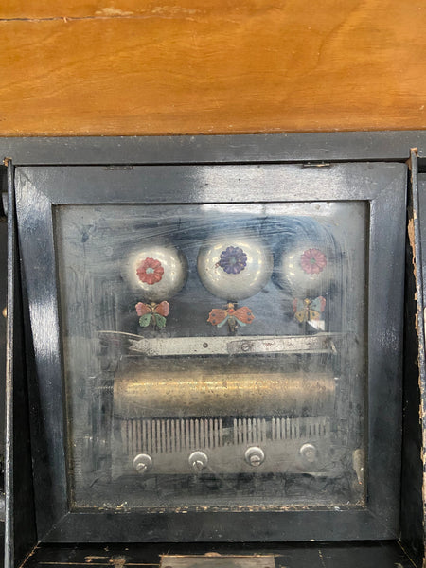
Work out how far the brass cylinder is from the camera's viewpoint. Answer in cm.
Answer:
45.2 centimetres
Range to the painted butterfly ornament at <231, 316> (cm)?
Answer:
45.4 centimetres
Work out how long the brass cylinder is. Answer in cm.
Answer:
15.1 centimetres
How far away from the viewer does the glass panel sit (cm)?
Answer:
45.5 centimetres
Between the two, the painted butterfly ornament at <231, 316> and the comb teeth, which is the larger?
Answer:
the comb teeth
